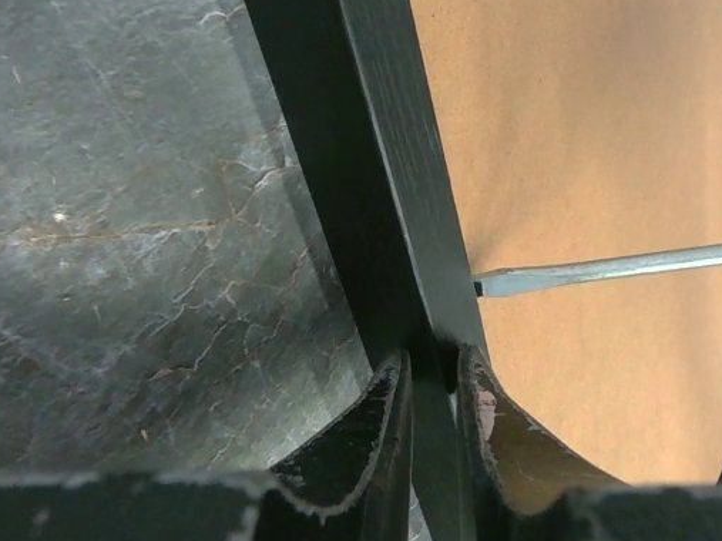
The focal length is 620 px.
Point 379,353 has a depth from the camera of 15 cm.
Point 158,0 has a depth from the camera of 11 cm.
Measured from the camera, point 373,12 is 12 cm away.
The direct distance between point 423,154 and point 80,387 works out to 8 cm.
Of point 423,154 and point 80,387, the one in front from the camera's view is point 80,387.
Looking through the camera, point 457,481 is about 15 cm away.
